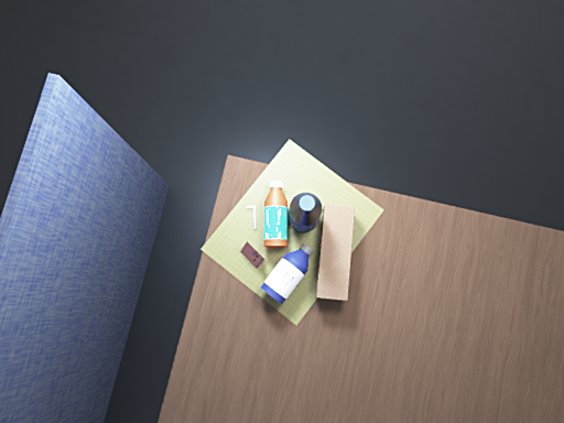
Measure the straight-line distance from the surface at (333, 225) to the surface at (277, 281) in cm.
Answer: 17.5 centimeters
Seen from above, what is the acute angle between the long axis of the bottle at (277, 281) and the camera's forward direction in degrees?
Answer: 39 degrees
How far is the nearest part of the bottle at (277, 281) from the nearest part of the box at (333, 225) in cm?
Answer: 1.5 centimeters
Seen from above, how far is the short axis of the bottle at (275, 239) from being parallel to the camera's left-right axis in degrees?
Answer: 2 degrees
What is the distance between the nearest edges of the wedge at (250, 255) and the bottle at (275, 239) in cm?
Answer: 1.9 centimeters
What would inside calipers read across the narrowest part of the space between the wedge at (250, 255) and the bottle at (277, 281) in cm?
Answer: 3.0 centimeters
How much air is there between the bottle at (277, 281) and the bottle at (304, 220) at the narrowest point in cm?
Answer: 2.8 centimeters
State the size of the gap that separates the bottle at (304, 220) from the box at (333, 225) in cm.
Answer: 0.9 centimeters
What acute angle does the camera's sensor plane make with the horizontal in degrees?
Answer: 10 degrees
